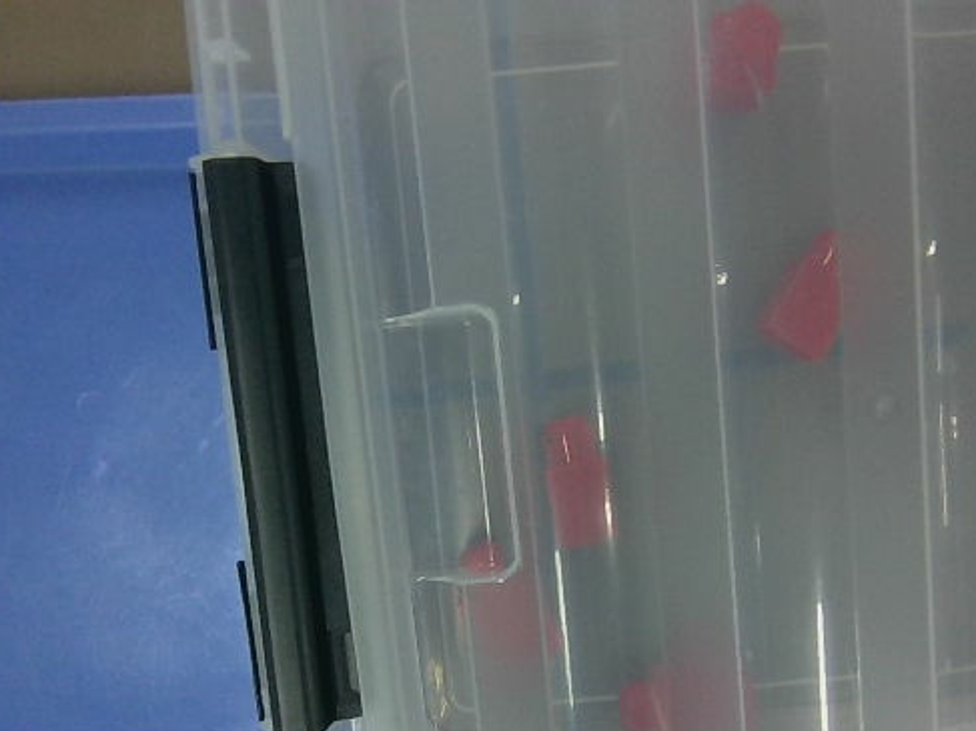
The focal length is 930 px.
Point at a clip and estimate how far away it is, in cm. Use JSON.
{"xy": [281, 451], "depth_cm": 27.2}
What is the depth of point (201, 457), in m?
0.45
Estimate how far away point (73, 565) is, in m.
0.46
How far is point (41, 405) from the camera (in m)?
0.45
